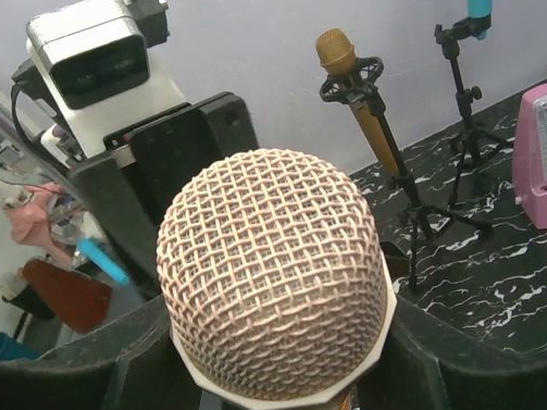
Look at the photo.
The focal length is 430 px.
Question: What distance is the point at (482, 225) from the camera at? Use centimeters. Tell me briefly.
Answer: Around 66.4 cm.

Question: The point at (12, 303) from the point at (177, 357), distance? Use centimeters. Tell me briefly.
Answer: About 282.9 cm apart.

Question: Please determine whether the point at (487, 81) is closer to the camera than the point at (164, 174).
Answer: No

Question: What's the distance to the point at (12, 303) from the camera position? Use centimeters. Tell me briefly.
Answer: That's 245.0 cm.

